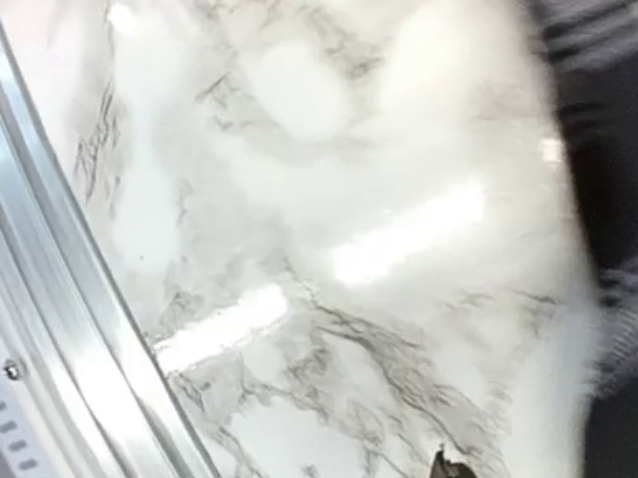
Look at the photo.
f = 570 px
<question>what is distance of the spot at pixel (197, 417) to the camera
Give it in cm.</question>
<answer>19.9 cm</answer>
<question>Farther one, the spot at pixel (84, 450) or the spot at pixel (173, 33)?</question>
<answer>the spot at pixel (84, 450)</answer>
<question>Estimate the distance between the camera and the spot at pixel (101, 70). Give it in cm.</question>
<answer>19.2 cm</answer>
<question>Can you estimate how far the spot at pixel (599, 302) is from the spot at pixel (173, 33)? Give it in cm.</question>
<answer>16.0 cm</answer>
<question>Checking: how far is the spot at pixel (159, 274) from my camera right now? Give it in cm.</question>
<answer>19.5 cm</answer>
